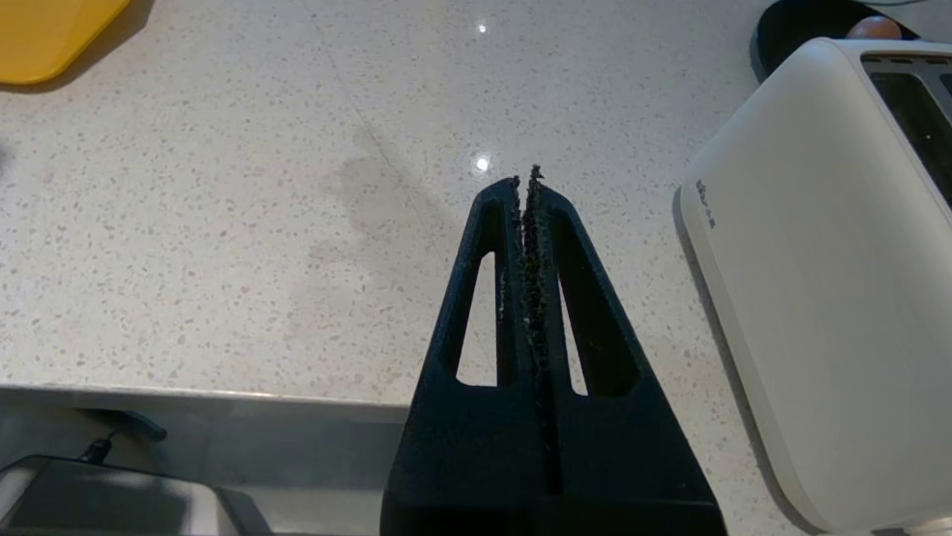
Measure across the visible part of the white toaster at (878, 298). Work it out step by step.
Actual size ≈ 24.0 cm
Edges: (878, 42), (878, 527)
Size in the image = 527 - 42 = 485 px
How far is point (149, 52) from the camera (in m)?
0.431
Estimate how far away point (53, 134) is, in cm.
38.6
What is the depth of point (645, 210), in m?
0.441
